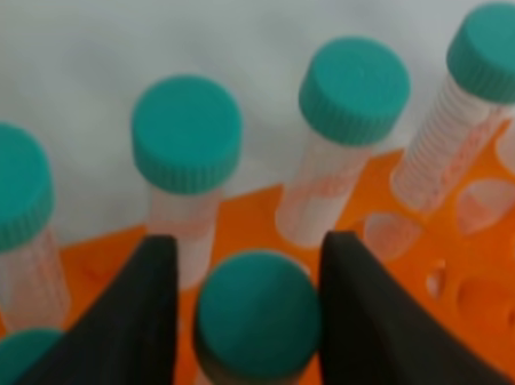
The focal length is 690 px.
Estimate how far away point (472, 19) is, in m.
0.146
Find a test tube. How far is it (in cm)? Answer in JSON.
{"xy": [258, 314], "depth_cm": 10.5}
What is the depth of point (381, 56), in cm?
13.6
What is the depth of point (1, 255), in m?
0.115
